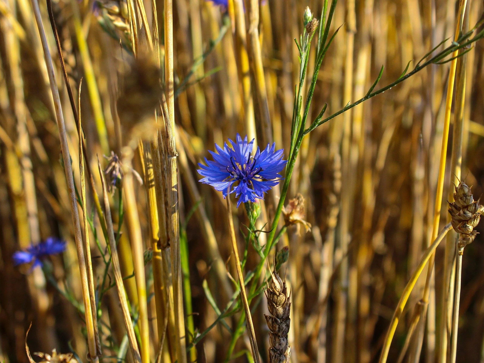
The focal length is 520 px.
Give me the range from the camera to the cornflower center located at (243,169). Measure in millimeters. 231 mm.
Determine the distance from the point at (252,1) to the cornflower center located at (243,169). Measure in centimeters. 10.1 cm.
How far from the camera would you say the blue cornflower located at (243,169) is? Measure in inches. 9.1 in.
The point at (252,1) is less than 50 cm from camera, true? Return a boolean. True
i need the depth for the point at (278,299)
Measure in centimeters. 20.7 cm.
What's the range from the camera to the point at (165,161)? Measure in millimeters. 214 mm.
